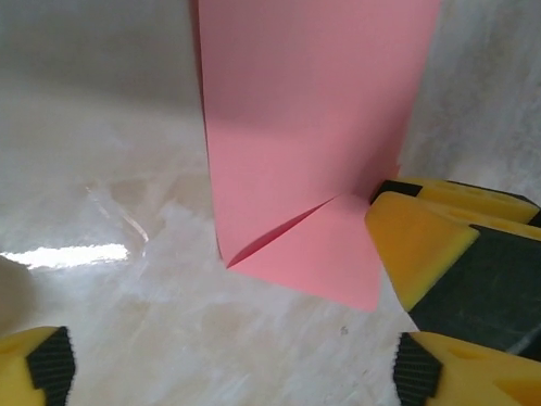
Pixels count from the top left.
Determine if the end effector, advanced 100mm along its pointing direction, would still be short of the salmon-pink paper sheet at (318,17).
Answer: no
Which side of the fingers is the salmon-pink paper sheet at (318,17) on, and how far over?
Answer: I'd say 2.4cm to the right.
